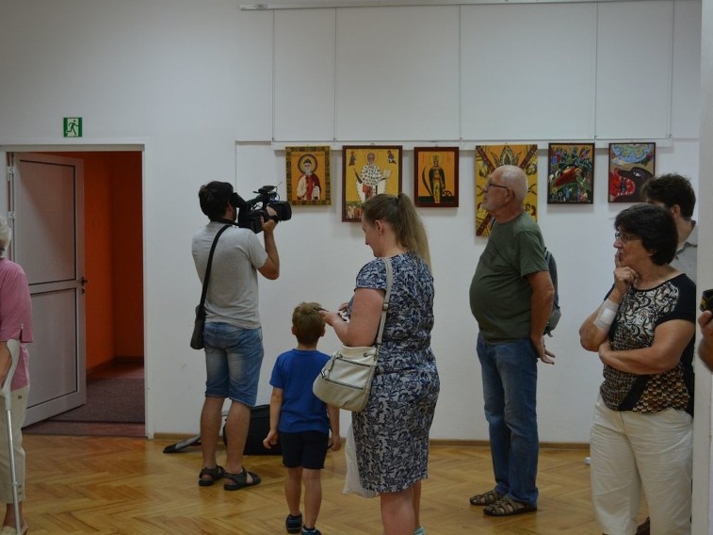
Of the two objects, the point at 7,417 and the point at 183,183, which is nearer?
the point at 7,417

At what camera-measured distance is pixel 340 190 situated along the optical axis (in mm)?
5849

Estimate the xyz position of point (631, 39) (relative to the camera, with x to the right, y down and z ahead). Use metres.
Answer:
(1.80, -1.49, 5.61)

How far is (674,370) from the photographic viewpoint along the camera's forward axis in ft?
9.64

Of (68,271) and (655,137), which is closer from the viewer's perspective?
(655,137)

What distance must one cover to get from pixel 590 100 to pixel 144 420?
3959mm

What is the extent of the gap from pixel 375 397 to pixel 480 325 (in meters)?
1.37

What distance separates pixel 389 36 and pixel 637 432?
3.61m

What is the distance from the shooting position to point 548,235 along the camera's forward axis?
571 cm

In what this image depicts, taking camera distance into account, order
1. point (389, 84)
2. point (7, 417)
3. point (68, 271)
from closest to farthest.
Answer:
point (7, 417) → point (389, 84) → point (68, 271)

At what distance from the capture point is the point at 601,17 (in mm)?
5624

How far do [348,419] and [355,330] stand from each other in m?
2.84

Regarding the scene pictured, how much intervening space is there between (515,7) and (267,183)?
6.64 feet

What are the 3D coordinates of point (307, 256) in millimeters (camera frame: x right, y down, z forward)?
(-333, -74, 5871)

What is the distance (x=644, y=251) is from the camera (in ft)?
9.56

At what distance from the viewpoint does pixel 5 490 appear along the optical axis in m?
3.89

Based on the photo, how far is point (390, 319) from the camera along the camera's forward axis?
3.12 metres

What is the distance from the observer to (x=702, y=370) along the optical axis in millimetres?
2754

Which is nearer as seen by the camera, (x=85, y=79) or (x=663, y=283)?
(x=663, y=283)

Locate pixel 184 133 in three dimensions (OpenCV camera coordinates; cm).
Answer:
(-118, -92, 591)

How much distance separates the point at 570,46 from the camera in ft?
18.6

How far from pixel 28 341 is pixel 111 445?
6.81 feet

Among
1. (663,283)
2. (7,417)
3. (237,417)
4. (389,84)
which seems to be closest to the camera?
(663,283)
